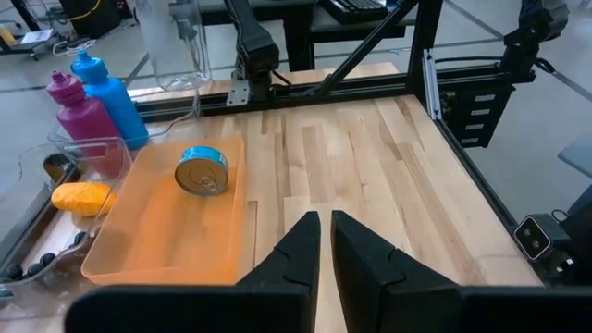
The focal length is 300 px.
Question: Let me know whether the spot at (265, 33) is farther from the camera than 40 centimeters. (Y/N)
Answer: Y.

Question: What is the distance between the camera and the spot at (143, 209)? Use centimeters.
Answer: 50.4 centimeters.

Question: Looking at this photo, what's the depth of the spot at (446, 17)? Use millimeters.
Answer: 3397 millimeters.

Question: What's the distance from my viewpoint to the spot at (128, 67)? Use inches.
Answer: 124.5 inches.

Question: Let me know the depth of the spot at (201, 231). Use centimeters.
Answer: 46.7 centimeters.

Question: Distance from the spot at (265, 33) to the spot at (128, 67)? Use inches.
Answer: 125.3 inches.

